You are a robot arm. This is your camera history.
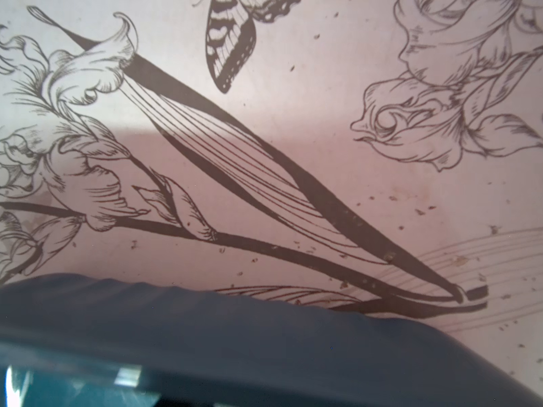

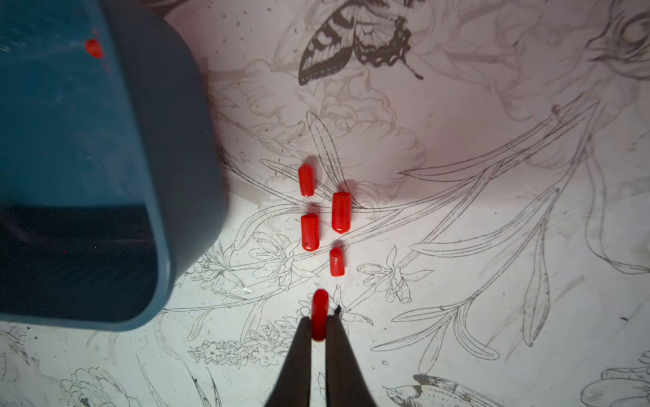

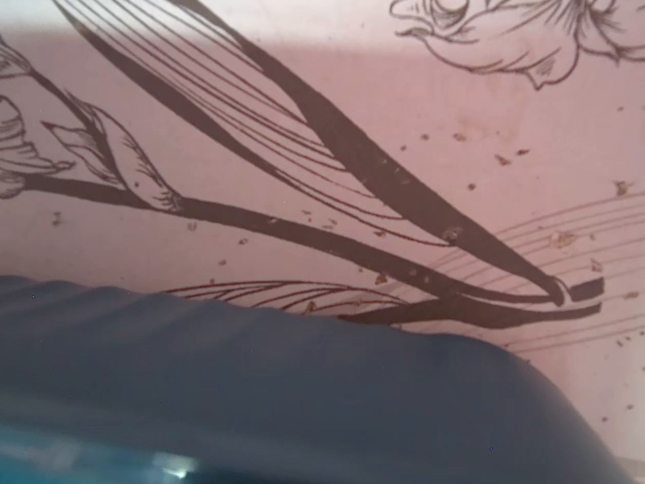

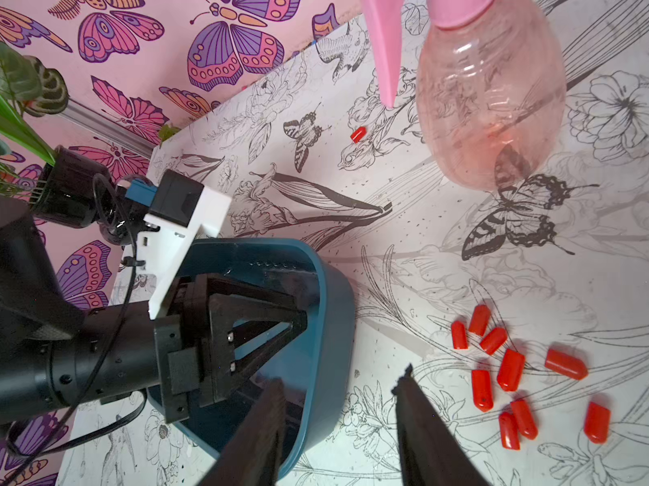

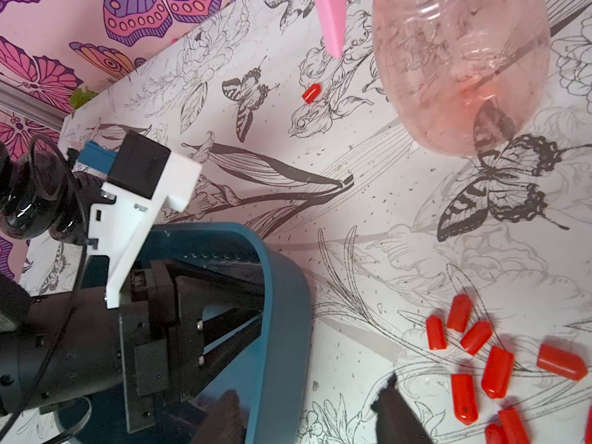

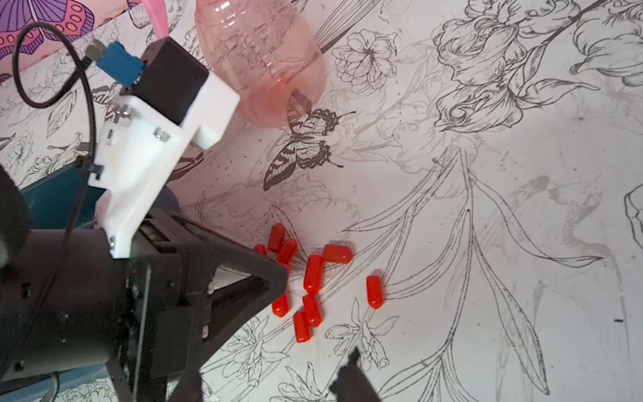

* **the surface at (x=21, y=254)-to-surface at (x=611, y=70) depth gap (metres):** 0.13
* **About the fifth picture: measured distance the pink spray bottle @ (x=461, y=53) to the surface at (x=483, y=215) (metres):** 0.09
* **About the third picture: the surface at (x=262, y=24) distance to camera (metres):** 0.09
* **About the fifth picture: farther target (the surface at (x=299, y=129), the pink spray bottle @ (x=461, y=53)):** surface at (x=299, y=129)
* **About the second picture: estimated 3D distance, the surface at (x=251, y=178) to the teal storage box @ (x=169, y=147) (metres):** 0.06
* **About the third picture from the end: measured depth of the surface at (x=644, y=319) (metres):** 0.14
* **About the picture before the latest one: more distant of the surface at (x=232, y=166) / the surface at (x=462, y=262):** surface at (x=232, y=166)
